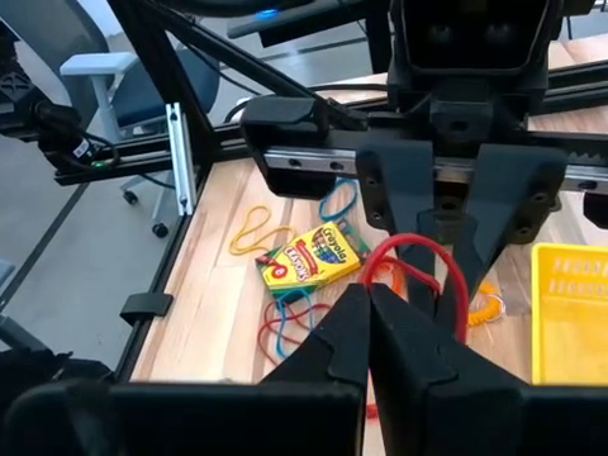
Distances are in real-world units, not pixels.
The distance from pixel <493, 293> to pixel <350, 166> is 10 inches.
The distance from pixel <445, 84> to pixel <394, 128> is 1 inch.
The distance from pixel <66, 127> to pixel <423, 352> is 29 inches.
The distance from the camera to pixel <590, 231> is 15 inches.
